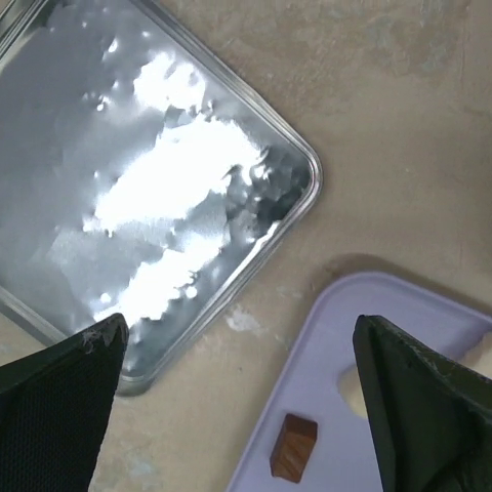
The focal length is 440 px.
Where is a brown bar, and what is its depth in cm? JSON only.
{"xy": [297, 436], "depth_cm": 25.7}
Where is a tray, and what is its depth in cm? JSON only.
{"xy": [101, 181], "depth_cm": 24.9}
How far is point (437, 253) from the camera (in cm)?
25.3
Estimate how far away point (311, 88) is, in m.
0.24
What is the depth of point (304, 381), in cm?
26.5
